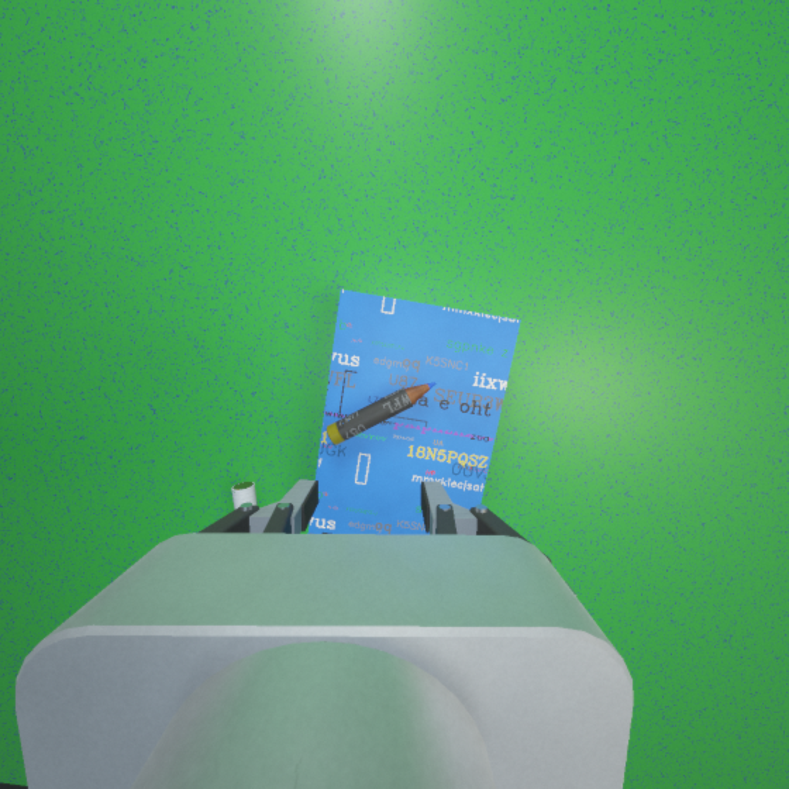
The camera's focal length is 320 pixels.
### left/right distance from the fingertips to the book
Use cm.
3.5 centimetres to the right

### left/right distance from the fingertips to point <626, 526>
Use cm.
23.0 centimetres to the right

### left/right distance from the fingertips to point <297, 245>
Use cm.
6.4 centimetres to the left

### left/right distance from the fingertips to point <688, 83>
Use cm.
23.7 centimetres to the right

